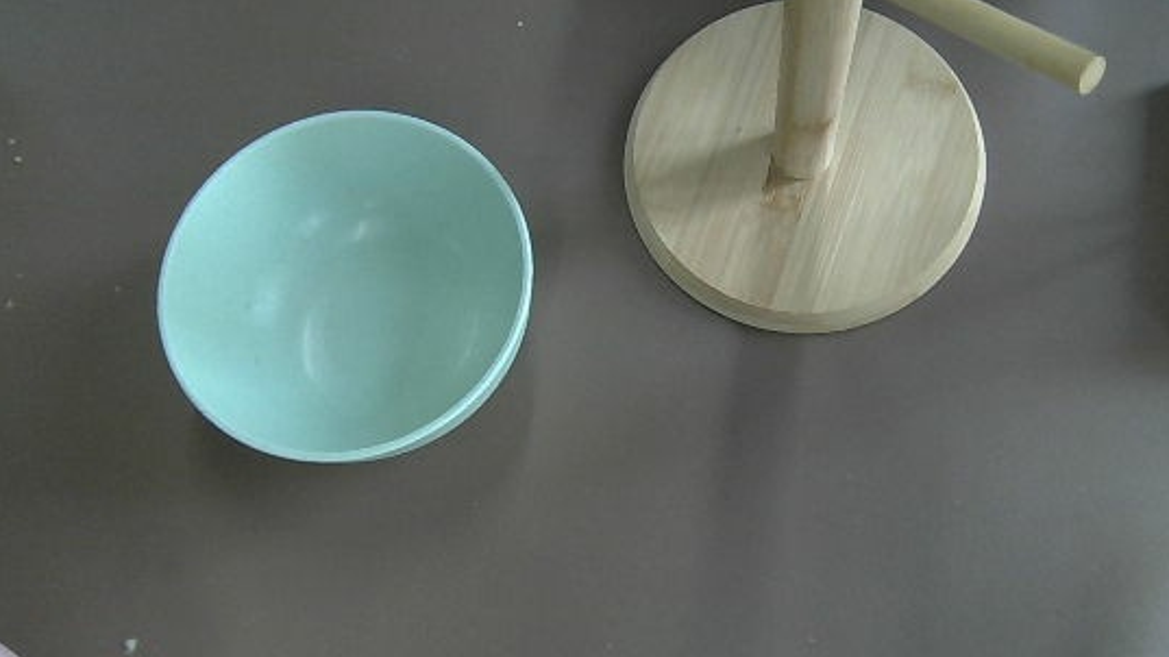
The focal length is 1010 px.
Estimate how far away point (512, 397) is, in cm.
40.6
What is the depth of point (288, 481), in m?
0.40
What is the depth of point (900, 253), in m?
0.41
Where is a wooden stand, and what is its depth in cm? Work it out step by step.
Pixel: (804, 164)
Edge pixels: (703, 30), (969, 233)
Size in the image = sqrt((969 - 703)^2 + (233 - 30)^2) = 335 px
Real size ≈ 14.4 cm
Depth = focal length * real size / size in the image = 1010 * 14.4 / 335 = 43.4 cm
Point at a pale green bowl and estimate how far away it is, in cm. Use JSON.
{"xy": [345, 283], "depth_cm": 40.6}
